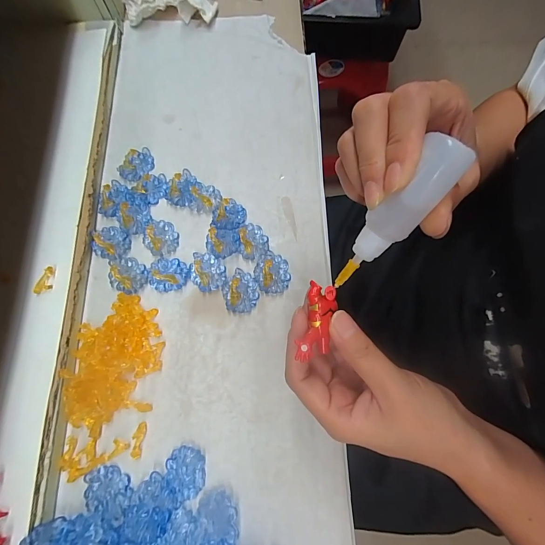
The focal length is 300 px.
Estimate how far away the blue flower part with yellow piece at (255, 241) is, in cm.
27.2
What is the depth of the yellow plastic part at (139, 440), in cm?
22.8
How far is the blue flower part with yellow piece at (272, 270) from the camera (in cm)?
26.4
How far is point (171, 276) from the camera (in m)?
0.258
